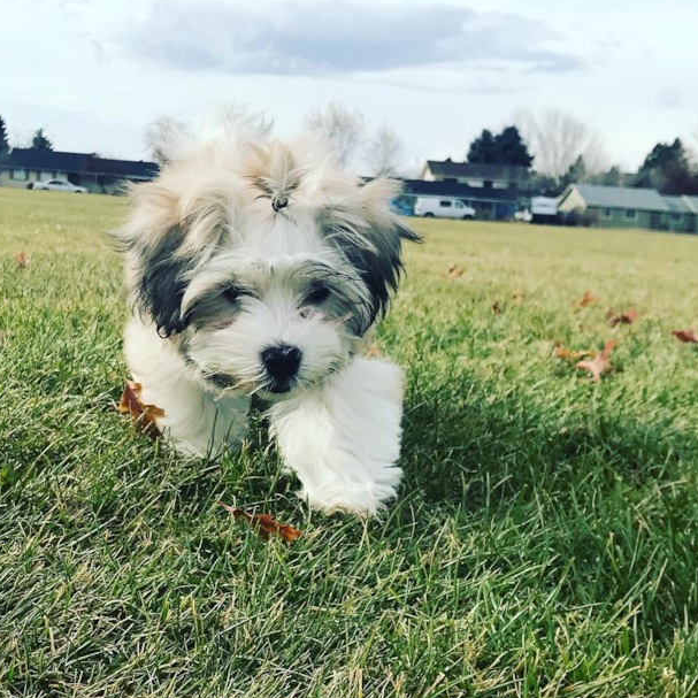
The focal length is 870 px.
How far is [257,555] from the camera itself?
238cm

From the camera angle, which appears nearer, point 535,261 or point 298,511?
point 298,511

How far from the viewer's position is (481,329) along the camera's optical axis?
20.6ft

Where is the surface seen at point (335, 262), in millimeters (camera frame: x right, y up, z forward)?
(-52, 304, 3104)

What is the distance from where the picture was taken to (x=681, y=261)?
2232 cm

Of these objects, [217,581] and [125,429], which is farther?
[125,429]

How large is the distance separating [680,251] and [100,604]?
31.0 meters

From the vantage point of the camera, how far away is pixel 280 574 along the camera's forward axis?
2269mm

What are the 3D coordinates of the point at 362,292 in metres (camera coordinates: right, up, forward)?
(0.05, 0.20, 3.19)

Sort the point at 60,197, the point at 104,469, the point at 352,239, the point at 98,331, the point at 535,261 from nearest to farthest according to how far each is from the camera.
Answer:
the point at 104,469 → the point at 352,239 → the point at 98,331 → the point at 535,261 → the point at 60,197

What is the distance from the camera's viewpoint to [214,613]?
2089 mm

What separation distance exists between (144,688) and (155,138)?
2928 mm

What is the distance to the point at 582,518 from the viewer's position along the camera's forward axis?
287 centimetres

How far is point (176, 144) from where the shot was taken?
155 inches

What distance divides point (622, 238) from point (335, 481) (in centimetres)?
4300

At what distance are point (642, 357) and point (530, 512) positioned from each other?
3.22m

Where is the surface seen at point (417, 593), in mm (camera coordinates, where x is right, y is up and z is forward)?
(183, -658, 2346)

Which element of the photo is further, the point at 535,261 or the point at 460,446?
the point at 535,261

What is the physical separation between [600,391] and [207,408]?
229 cm

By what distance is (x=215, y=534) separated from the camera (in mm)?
2469

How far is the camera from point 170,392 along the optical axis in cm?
321

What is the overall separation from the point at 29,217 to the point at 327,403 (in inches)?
489

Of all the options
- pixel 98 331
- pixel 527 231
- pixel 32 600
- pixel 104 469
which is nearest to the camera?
pixel 32 600
